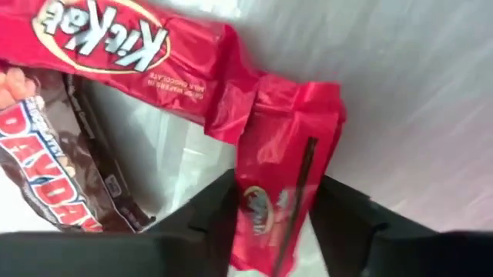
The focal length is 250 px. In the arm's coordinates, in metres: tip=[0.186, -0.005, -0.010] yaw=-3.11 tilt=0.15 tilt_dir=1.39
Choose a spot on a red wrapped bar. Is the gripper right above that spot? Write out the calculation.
Red wrapped bar: pixel (281, 181)
Where the gripper would land: (271, 184)
Error right in the picture: about 0.002 m
Error up in the picture: about 0.020 m
Picture right, in the arm's axes = (cos(yaw), sin(yaw)) = (cos(-3.11), sin(-3.11)) = (-1.000, -0.032)
Picture up, in the arm's axes = (-sin(yaw), cos(yaw)) = (0.032, -1.000)
Move = error right * picture right + error up * picture up = 0.002 * (-1.000, -0.032) + 0.020 * (0.032, -1.000) = (-0.001, -0.020) m
Goal = tip + move = (0.186, -0.005) + (-0.001, -0.020) = (0.185, -0.025) m
Length of the move = sqrt((-0.001)^2 + (-0.020)^2) = 0.02002 m
Lined up (within 0.02 m)? 0.02002 >= 0.02, so no
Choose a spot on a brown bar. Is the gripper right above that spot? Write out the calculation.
Brown bar: pixel (53, 173)
Where the gripper would land: (271, 184)
Error right in the picture: about -0.080 m
Error up in the picture: about 0.017 m
Picture right, in the arm's axes = (cos(yaw), sin(yaw)) = (cos(-3.11), sin(-3.11)) = (-1.000, -0.032)
Picture up, in the arm's axes = (-sin(yaw), cos(yaw)) = (0.032, -1.000)
Move = error right * picture right + error up * picture up = -0.080 * (-1.000, -0.032) + 0.017 * (0.032, -1.000) = (0.081, -0.014) m
Goal = tip + move = (0.186, -0.005) + (0.081, -0.014) = (0.267, -0.019) m
Length of the move = sqrt(0.081^2 + (-0.014)^2) = 0.082 m
Lined up (within 0.02 m)? 0.082 >= 0.02, so no
